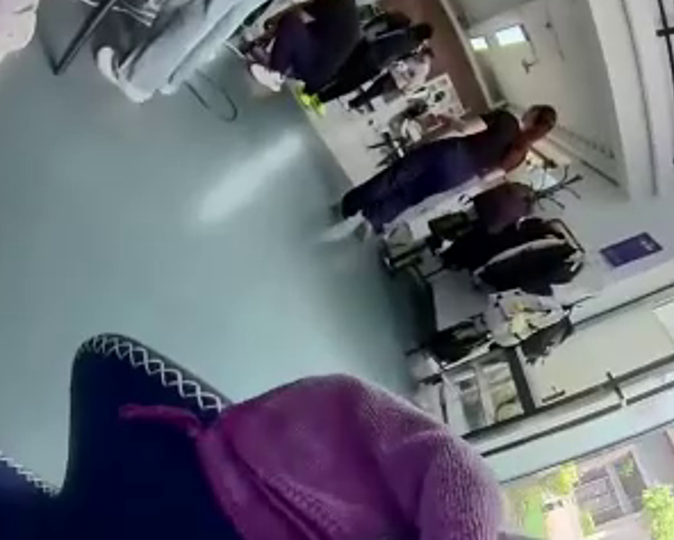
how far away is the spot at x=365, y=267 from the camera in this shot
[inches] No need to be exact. 107 in
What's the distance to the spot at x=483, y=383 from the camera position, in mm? 2300 mm
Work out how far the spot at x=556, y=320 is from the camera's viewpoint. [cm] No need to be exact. 198 cm
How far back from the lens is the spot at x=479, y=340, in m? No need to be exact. 2.26 m
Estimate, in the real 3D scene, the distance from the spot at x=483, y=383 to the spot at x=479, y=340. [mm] 364 mm
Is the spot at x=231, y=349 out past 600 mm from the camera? yes
